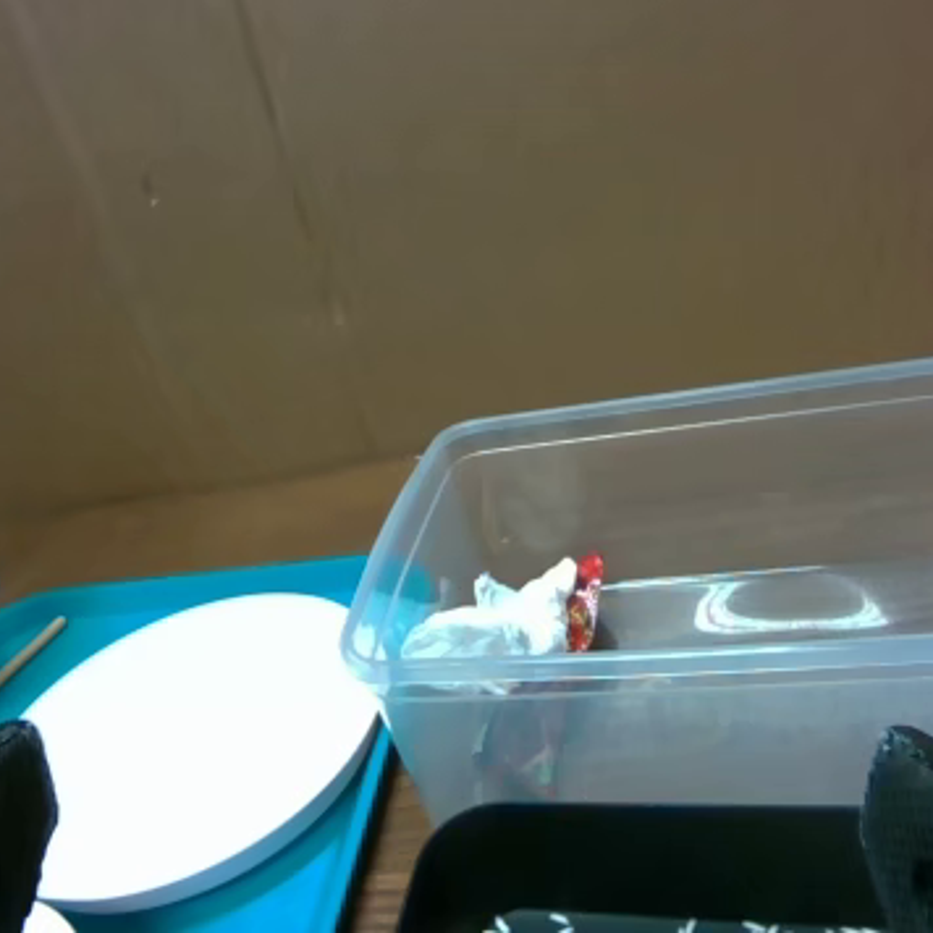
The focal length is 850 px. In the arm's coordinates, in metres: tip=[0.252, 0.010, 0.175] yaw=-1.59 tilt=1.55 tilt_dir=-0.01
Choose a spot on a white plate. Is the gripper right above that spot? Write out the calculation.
White plate: pixel (208, 724)
Spot straight below the gripper: below the image
Offset right in the image ~ -0.165 m
Offset up in the image ~ 0.239 m
Image right, in the arm's axes = (cos(yaw), sin(yaw)) = (cos(-1.59), sin(-1.59)) = (-0.019, -1.000)
Image up, in the arm's axes = (-sin(yaw), cos(yaw)) = (1.000, -0.019)
Move = offset right * image right + offset up * image up = -0.165 * (-0.019, -1.000) + 0.239 * (1.000, -0.019) = (0.242, 0.160) m
New position = tip + move = (0.252, 0.010) + (0.242, 0.160) = (0.494, 0.170) m
Distance to move = sqrt(0.242**2 + 0.160**2) = 0.290 m
Lined up (within 0.02 m)? 0.290 >= 0.02, so no
